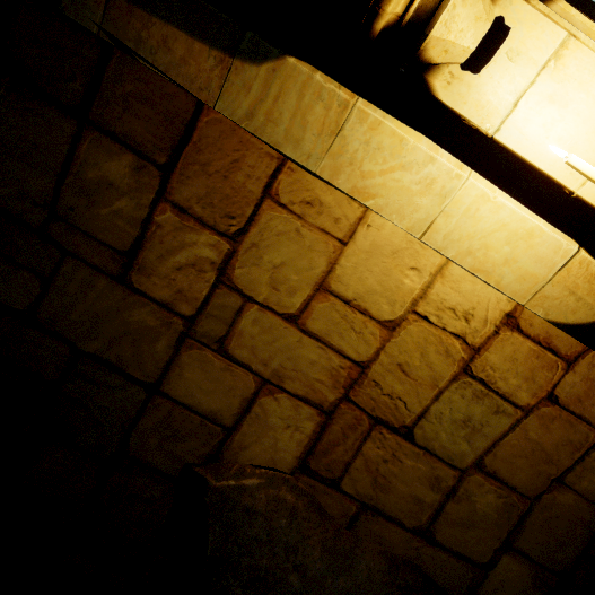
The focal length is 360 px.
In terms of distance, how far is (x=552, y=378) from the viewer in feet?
7.33

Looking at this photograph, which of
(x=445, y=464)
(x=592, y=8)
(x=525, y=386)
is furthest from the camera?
(x=445, y=464)

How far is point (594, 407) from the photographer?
7.49 ft

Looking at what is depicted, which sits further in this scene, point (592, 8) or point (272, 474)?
point (272, 474)

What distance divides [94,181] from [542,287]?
2.59 m

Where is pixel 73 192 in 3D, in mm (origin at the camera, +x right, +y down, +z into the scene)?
(-1283, -603, 2026)

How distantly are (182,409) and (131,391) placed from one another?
0.34 metres

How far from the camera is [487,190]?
6.14 feet

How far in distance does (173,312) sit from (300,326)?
785 millimetres

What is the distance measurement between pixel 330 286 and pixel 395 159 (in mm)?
769

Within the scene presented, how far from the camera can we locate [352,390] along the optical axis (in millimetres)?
2334

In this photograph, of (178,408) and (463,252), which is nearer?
(463,252)

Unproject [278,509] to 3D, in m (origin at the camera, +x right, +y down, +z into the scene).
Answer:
(-0.13, 1.35, 2.35)

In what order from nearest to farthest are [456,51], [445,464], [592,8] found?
[456,51]
[592,8]
[445,464]

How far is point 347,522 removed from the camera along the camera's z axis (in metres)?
2.48

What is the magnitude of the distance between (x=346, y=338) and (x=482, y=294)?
823 millimetres

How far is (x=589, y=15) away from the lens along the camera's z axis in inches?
64.3

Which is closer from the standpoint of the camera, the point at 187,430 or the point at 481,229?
the point at 481,229

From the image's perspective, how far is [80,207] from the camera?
2054 millimetres

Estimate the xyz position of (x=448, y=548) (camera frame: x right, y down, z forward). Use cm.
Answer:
(103, 171, 255)

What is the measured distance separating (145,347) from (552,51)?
2568mm

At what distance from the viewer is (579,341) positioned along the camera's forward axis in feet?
7.05

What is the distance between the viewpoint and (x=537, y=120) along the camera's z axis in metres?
1.70
